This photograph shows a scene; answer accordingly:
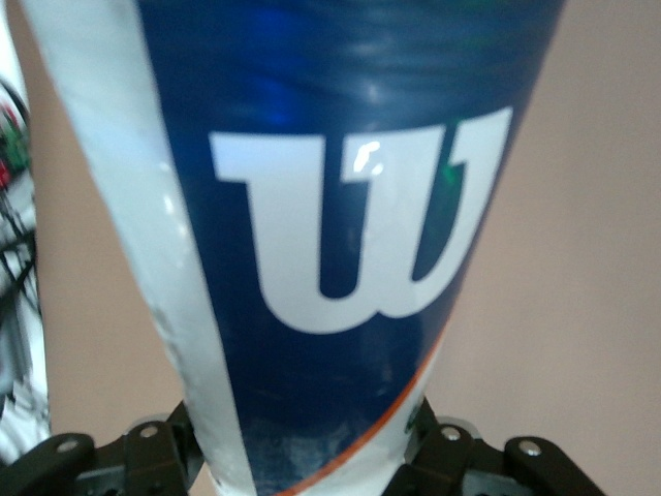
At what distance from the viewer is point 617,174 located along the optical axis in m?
0.240

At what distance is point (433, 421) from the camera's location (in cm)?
12.1

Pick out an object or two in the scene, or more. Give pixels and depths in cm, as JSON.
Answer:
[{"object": "tennis ball can", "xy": [331, 238], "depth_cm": 10.7}]

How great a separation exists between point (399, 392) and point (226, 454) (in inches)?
1.99

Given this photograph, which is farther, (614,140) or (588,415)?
(588,415)

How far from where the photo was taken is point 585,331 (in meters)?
0.266

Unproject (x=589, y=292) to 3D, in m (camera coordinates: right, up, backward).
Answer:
(0.167, -0.026, -0.260)

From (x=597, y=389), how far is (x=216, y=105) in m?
0.302

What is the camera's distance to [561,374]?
27.7 centimetres

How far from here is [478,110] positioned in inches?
6.40

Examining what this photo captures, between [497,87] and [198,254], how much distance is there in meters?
0.144

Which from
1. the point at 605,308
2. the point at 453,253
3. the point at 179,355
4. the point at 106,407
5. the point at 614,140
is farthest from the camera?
the point at 106,407

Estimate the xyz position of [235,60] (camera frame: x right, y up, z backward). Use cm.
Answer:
(-2.5, 4.9, -10.2)

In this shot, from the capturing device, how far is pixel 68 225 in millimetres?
357

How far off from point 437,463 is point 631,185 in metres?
0.230

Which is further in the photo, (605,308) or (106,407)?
(106,407)

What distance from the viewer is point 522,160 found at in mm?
251

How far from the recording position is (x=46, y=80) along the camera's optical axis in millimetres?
322
